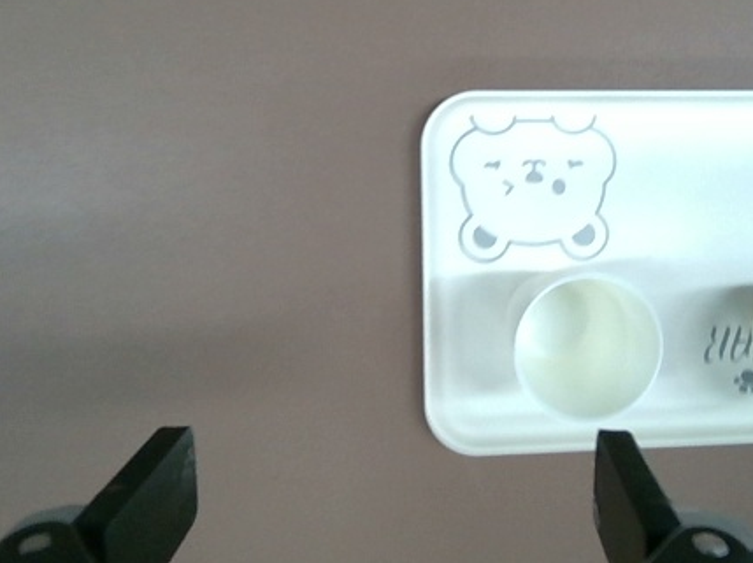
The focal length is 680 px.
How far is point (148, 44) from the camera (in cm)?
40.5
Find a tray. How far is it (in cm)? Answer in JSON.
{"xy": [709, 197], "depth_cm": 42.9}
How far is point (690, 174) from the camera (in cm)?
42.7
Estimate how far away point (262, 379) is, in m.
0.417
